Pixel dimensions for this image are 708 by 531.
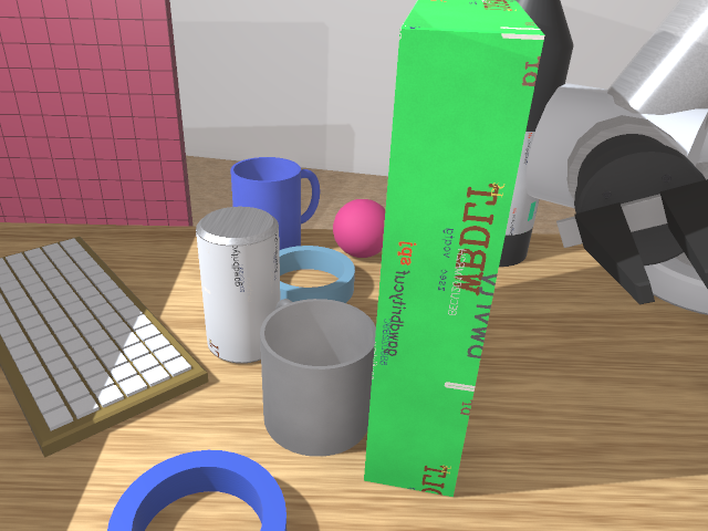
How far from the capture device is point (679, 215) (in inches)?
13.15

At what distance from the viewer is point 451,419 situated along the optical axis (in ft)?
1.172

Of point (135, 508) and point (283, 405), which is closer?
point (135, 508)

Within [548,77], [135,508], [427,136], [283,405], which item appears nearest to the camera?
[427,136]

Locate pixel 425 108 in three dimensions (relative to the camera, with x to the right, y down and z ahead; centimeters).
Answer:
(3.2, -7.2, 26.8)

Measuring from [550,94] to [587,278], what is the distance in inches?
8.11

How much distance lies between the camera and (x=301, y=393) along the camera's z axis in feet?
1.262

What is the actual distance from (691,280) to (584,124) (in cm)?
22.0

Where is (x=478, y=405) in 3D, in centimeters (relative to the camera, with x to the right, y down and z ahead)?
(9.8, 11.1, 46.9)

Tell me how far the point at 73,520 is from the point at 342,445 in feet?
0.596

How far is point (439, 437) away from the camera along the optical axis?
1.200 ft

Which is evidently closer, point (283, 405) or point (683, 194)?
point (683, 194)

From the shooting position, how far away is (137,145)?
1.487 m

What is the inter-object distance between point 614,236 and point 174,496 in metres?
0.315

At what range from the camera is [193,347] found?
0.511m

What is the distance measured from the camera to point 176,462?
37.1 cm

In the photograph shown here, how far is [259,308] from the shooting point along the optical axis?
18.49 inches
